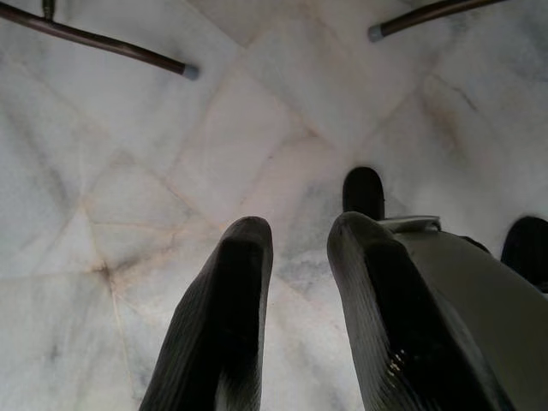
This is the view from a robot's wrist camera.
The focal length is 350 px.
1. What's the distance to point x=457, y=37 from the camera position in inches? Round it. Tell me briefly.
The depth of point x=457, y=37 is 24 inches.
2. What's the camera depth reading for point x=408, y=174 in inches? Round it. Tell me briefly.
The distance between the lens and point x=408, y=174 is 25 inches.
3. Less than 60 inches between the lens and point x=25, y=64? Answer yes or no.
yes
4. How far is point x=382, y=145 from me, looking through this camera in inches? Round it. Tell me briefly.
Point x=382, y=145 has a depth from the camera of 25 inches.
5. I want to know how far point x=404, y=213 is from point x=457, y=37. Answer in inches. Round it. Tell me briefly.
distance from point x=404, y=213 to point x=457, y=37 is roughly 13 inches
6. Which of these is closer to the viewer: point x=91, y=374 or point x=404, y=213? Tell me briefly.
The nearer to the camera, of point x=91, y=374 and point x=404, y=213, is point x=404, y=213.
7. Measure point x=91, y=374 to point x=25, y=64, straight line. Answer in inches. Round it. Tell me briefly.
As the crow flies, point x=91, y=374 to point x=25, y=64 is 26 inches.
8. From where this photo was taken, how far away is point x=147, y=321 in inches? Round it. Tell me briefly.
Seen from the camera, point x=147, y=321 lies at a depth of 28 inches.
